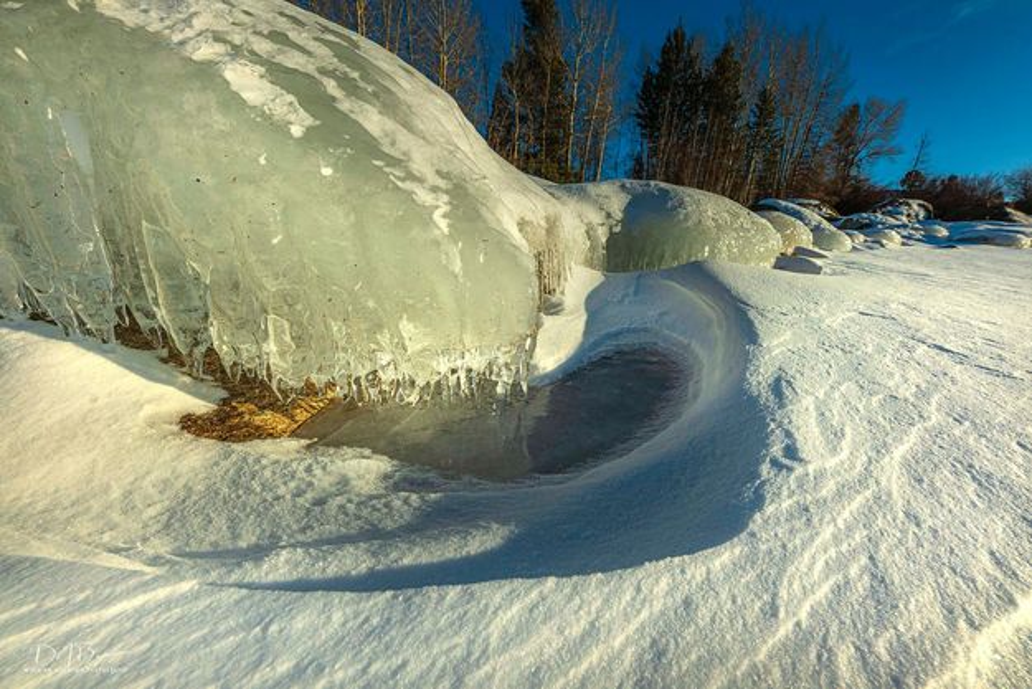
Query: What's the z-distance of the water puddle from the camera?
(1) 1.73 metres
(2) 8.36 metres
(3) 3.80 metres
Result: (1) 1.73 metres
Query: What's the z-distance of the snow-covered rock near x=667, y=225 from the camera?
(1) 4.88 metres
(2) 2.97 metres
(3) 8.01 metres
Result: (2) 2.97 metres
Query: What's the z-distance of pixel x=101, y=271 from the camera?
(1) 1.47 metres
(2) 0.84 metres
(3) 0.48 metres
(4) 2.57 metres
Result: (1) 1.47 metres
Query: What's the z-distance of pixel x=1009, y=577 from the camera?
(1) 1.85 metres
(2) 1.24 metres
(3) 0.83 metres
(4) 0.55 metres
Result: (3) 0.83 metres
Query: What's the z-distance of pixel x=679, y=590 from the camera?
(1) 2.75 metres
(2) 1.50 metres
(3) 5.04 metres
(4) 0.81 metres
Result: (4) 0.81 metres
